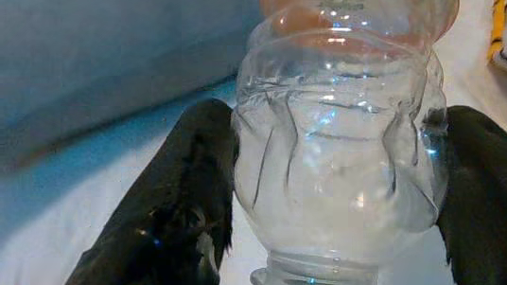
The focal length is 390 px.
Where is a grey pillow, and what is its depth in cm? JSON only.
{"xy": [129, 8], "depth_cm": 27.3}
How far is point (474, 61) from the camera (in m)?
0.352
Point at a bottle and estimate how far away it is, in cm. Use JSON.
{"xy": [364, 206], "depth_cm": 7.5}
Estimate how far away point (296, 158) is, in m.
0.077
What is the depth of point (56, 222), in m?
0.287
